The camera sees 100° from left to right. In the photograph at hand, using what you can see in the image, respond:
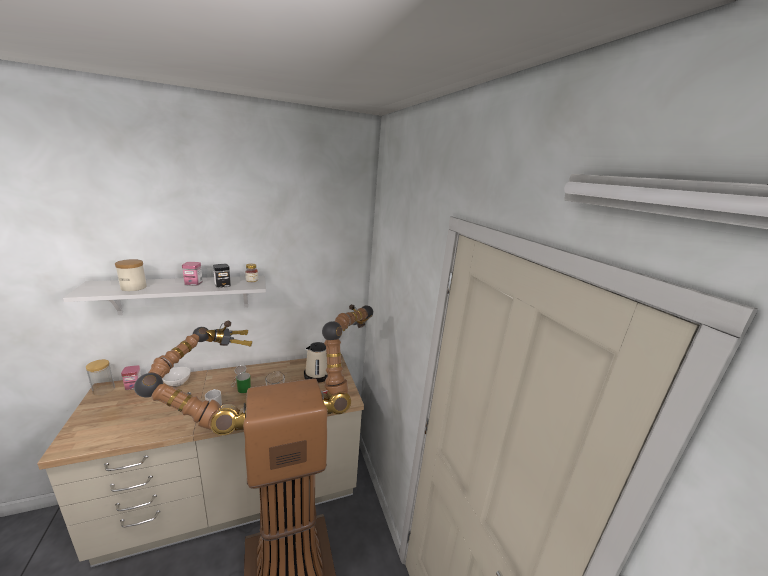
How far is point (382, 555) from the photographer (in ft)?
6.512

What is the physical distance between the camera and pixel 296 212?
1992 millimetres

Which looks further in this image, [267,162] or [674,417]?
[267,162]

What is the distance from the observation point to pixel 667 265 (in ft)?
2.030

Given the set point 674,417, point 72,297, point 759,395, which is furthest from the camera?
point 72,297

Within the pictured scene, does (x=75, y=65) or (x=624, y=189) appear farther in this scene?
(x=75, y=65)

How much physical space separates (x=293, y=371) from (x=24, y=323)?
1.421 m

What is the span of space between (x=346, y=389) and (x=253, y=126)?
1464 mm

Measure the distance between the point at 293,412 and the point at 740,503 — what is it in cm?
124.3

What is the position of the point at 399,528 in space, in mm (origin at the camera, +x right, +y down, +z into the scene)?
(95, 1475, 1999)

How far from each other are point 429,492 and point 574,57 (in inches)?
69.86

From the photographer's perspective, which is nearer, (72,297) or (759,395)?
(759,395)

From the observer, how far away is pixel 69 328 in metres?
1.794

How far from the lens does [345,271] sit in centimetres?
223.9

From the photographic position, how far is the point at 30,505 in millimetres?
2046

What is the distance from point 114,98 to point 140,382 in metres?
1.325

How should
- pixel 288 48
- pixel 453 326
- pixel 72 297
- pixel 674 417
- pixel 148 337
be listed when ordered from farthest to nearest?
pixel 148 337, pixel 72 297, pixel 453 326, pixel 288 48, pixel 674 417

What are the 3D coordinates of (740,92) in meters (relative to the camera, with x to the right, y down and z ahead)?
(0.564, -0.309, 0.515)

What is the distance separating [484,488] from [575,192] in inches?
41.43

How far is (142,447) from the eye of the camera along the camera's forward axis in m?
1.570

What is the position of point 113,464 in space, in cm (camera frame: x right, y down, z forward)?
(-131.2, 85.6, 158.1)

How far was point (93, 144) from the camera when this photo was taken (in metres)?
1.562

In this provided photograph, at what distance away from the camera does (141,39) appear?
0.955m
